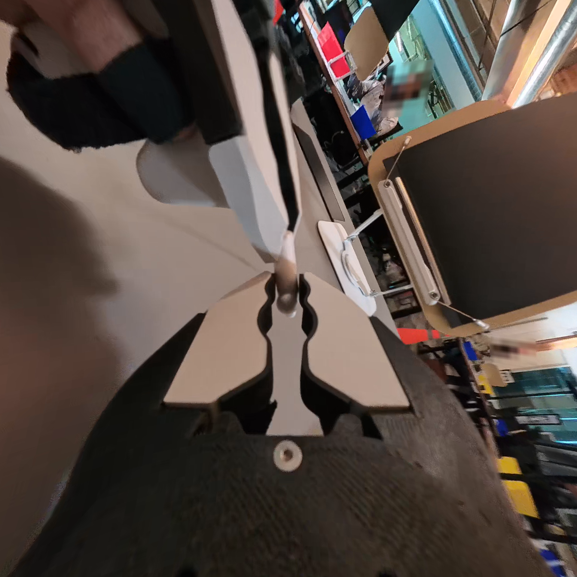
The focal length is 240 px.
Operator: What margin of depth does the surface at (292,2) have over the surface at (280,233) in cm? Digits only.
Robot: 166.4
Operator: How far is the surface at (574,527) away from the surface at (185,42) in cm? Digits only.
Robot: 182.0
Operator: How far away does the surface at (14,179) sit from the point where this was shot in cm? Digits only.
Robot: 13.5
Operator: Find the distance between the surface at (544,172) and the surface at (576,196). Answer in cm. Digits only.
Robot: 5.9
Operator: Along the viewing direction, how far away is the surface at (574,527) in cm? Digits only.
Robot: 98.1
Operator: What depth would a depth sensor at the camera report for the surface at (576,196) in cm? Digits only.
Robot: 36.6
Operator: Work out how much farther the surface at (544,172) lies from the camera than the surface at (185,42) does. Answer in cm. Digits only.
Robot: 30.3
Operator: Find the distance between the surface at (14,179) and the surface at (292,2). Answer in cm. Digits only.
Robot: 262.0
